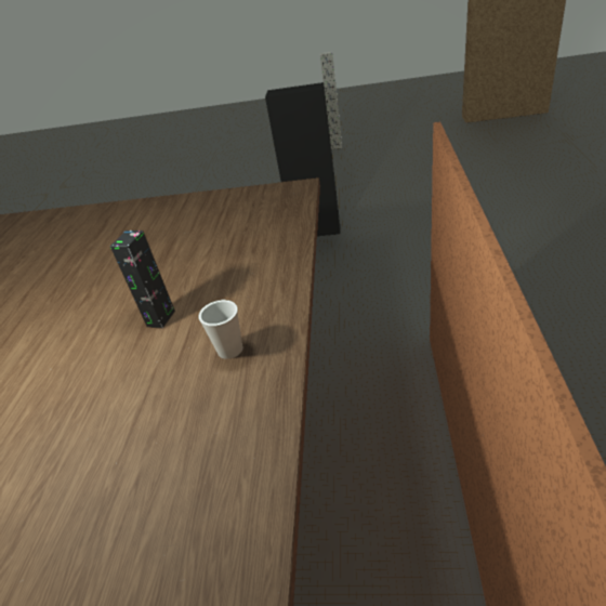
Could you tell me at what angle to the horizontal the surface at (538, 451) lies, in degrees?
Approx. 90°
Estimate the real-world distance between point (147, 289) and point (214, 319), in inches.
Approx. 6.5 inches
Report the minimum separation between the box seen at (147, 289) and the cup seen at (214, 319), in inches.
Approx. 5.8 inches
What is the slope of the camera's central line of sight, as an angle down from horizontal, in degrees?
Approx. 38°
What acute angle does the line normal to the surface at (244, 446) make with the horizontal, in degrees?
Approx. 90°
